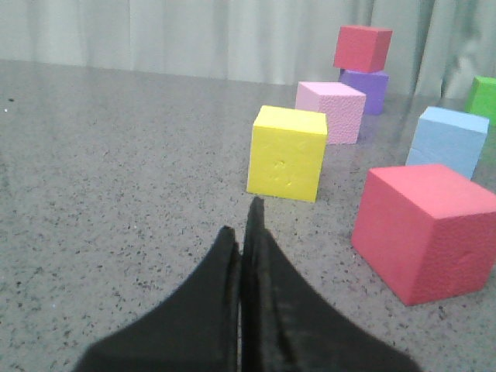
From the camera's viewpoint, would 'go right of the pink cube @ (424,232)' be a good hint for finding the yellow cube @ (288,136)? no
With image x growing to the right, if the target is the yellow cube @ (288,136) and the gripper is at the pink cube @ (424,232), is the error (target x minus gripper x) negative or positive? negative
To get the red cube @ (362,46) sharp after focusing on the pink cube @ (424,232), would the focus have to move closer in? no
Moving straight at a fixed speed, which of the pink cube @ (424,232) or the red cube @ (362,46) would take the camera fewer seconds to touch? the pink cube
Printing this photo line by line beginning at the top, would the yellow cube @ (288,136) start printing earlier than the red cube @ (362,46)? no
